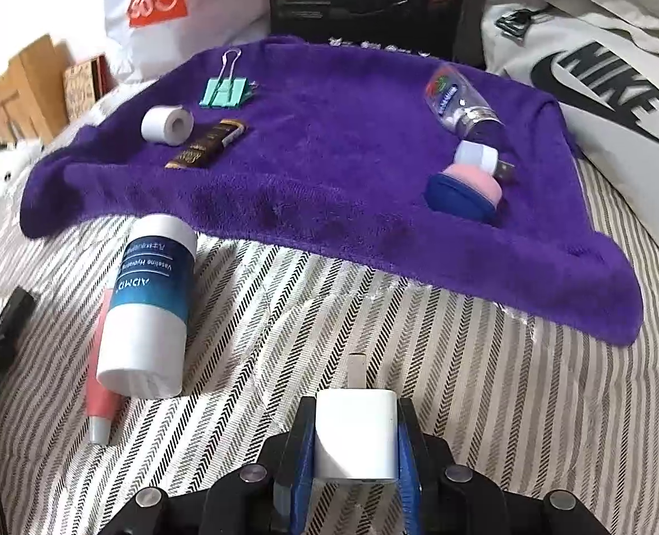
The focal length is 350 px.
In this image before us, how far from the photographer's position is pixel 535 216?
17.3 centimetres

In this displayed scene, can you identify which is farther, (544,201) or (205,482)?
(544,201)

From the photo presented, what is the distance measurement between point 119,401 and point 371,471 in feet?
0.37

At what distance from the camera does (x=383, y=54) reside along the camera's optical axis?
0.25 metres

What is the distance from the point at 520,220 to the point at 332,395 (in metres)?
0.14

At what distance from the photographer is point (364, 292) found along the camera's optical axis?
0.15 m

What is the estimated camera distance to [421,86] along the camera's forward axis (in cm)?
25.4

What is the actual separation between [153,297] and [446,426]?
0.12m

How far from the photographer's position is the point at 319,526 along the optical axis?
93 millimetres

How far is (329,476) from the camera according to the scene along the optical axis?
89mm

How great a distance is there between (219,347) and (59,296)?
0.12 meters

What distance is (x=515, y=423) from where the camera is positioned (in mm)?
112

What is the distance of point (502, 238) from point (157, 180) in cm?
16.0

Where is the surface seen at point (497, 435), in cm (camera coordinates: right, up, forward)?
(6.4, -6.3, 10.9)

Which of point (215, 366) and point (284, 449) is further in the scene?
point (215, 366)

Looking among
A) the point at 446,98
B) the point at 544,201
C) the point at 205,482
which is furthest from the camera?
the point at 446,98

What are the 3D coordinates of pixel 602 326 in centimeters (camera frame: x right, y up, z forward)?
(12.8, -2.3, 12.4)

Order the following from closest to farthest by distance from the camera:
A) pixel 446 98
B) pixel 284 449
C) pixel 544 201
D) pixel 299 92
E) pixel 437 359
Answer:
pixel 284 449
pixel 437 359
pixel 544 201
pixel 446 98
pixel 299 92

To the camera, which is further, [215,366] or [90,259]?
[90,259]

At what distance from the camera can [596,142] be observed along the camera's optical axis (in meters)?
0.19

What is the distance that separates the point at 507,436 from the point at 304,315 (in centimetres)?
9.7

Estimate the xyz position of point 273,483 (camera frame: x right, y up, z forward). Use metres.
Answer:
(-0.014, -0.051, 0.070)

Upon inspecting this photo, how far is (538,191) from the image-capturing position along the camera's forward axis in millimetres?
180
